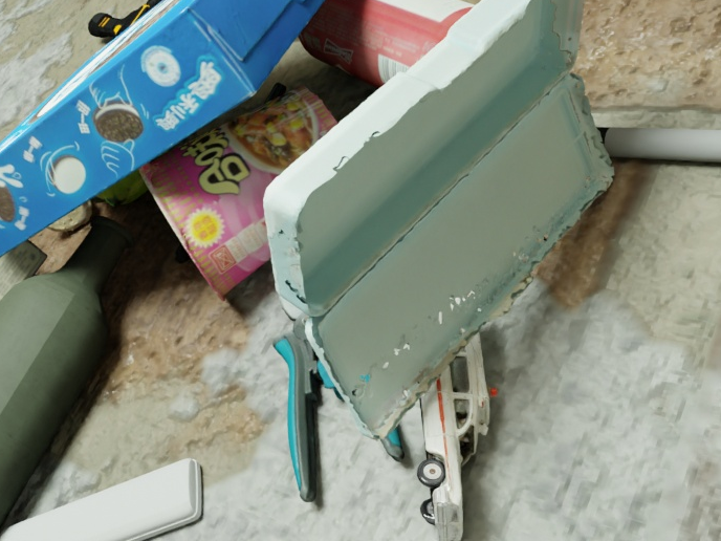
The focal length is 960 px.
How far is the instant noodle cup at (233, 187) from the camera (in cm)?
56.6
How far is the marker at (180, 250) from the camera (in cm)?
64.8
